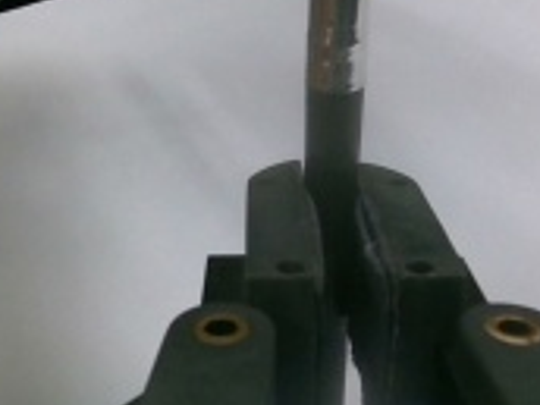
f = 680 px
> How far away does the brush at pixel [334, 98] sit from the point where this was shot? Roughly is fine. Use a full sentence.
The brush at pixel [334, 98] appears at a camera distance of 0.08 m.
> what's the real distance the brush at pixel [334, 98] to pixel [171, 158]
Roughly is fine. Use a full sentence.
Going straight from the brush at pixel [334, 98] to pixel [171, 158] covers 0.25 m.
> Which has the lower depth value, pixel [255, 89] or pixel [45, 375]? Use a full sentence.
Of the two, pixel [255, 89] and pixel [45, 375], the one nearest the camera is pixel [45, 375].
> Between pixel [111, 372] and pixel [61, 274], which is nearer the lens? Use a full sentence.
Comparing pixel [61, 274] with pixel [111, 372], the nearer to the camera is pixel [111, 372].
